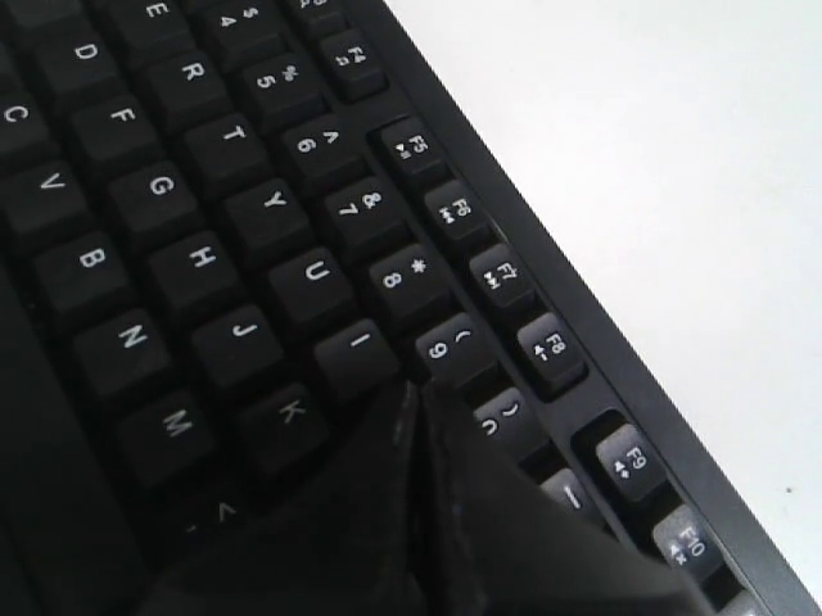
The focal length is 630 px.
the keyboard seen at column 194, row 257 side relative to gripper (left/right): left
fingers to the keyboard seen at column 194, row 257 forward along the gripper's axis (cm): 2.6
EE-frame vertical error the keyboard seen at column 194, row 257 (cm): up by 3.2
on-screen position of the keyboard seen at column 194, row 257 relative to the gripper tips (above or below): above
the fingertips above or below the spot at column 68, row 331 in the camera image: below
